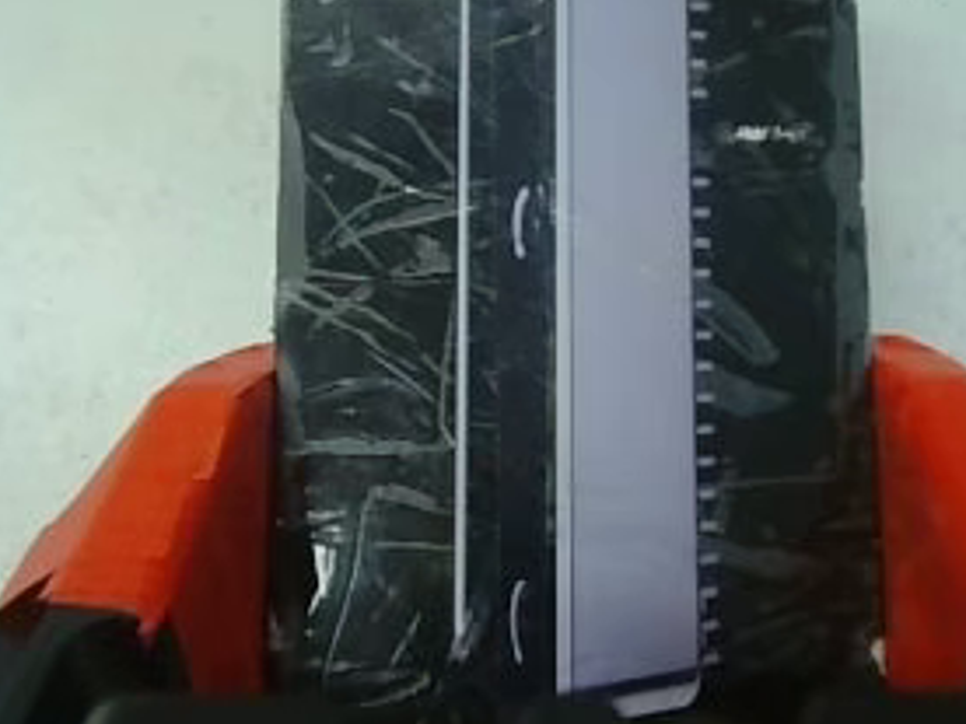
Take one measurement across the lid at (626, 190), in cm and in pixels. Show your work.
Physical size ≈ 6.0 cm
Opposite edges: (285, 190), (859, 190)
Size in the image = 859 - 285 = 574 px
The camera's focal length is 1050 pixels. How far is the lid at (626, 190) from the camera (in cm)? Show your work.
Depth = focal length · physical size / size in the image = 1050 · 6.0 / 574 = 11.0 cm
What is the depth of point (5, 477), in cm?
12.4
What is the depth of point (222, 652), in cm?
9.2
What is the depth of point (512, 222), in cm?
10.8
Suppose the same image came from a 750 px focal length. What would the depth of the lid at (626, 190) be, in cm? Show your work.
Depth = focal length · physical size / size in the image = 750 · 6.0 / 574 = 7.8 cm
